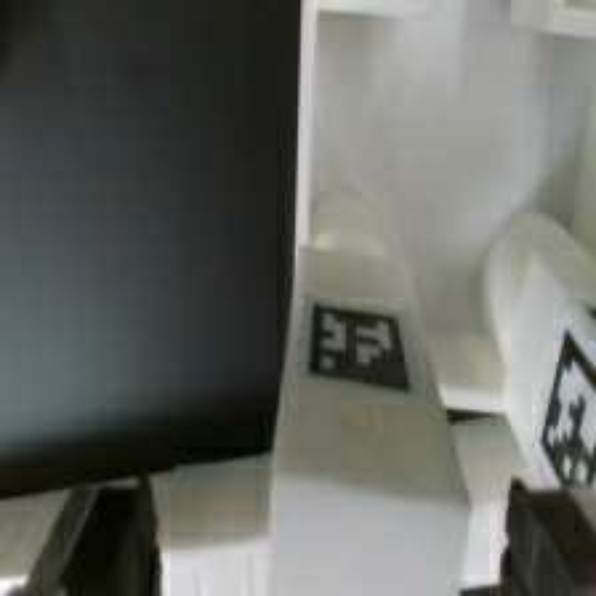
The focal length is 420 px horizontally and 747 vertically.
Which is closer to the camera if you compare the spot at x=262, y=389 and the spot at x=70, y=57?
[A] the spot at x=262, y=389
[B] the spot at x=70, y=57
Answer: [B] the spot at x=70, y=57
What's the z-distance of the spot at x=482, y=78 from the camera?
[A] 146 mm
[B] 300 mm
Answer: [A] 146 mm
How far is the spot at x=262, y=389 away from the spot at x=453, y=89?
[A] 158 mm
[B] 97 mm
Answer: [B] 97 mm
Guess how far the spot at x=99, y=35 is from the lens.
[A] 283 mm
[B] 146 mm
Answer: [B] 146 mm
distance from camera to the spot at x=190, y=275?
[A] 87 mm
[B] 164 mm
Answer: [B] 164 mm
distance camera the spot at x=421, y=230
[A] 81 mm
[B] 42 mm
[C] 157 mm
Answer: [C] 157 mm
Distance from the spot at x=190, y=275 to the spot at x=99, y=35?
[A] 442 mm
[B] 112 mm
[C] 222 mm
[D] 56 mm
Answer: [D] 56 mm
